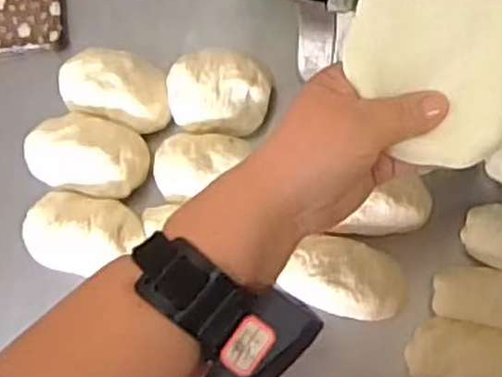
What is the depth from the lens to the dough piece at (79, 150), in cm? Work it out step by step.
Edge pixels: (23, 142), (150, 168)
Real size across the line of sight: about 10.6 cm
Size in pixels = sqrt((150 - 23)^2 + (168 - 142)^2) = 130 px
Focal length: about 710 px
Distance from the camera = focal length * real size / size in pixels = 710 * 10.6 / 130 = 57.9 cm
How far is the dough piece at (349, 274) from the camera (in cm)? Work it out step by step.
Edge pixels: (288, 260), (406, 295)
Real size across the line of sight: about 9.6 cm
Size in pixels = sqrt((406 - 288)^2 + (295 - 260)^2) = 123 px
Distance from the camera = focal length * real size / size in pixels = 710 * 9.6 / 123 = 55.4 cm
